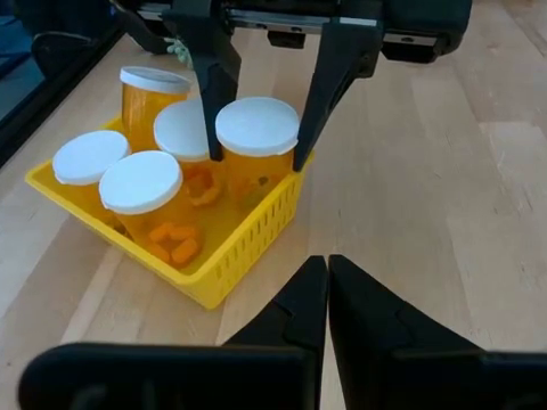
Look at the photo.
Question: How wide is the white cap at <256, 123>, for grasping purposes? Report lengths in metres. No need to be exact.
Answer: The white cap at <256, 123>: about 0.04 m.

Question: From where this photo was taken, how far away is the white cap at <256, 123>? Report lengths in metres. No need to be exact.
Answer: The camera is 0.20 m from the white cap at <256, 123>.

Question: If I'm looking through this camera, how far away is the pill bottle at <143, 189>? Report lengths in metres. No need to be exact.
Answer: Roughly 0.20 m.

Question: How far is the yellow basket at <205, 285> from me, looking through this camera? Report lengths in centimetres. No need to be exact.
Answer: The yellow basket at <205, 285> sits about 18 cm away.

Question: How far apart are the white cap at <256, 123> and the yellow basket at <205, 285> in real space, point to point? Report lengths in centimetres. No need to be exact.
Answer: Just about 9 cm.

